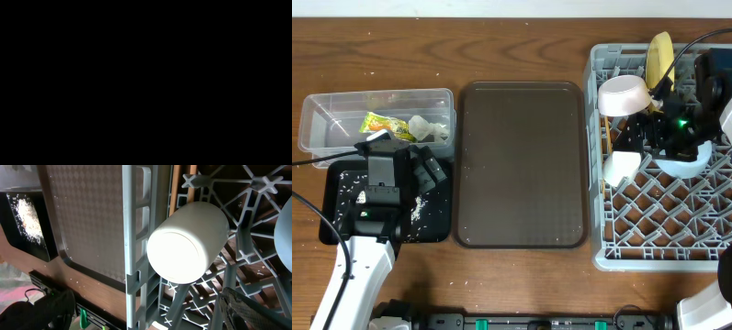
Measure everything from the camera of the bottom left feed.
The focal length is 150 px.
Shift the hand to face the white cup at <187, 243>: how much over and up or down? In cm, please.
Right by 3.4 cm / up by 2.5 cm
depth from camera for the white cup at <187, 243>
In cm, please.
11.7 cm
